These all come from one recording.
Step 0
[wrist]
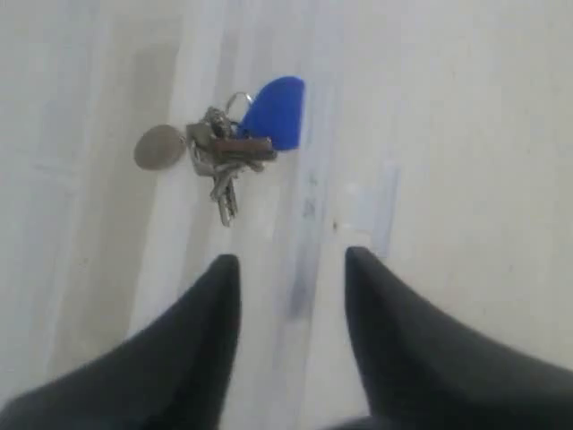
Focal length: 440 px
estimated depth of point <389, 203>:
10 inches
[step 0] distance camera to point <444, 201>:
9 inches
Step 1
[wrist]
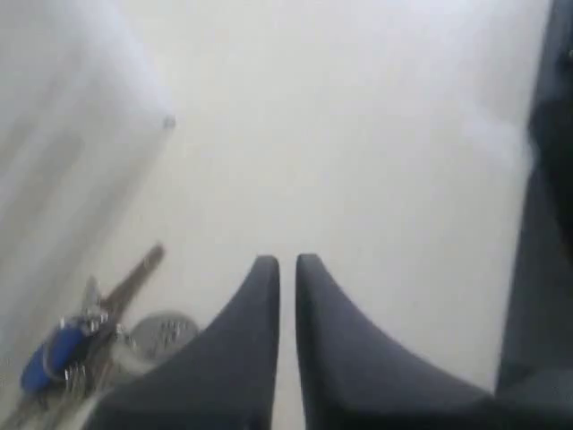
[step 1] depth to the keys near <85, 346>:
9 inches
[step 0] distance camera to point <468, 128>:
9 inches
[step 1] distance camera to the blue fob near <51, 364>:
9 inches
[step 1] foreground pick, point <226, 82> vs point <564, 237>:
Point <564, 237>
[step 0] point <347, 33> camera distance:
11 inches
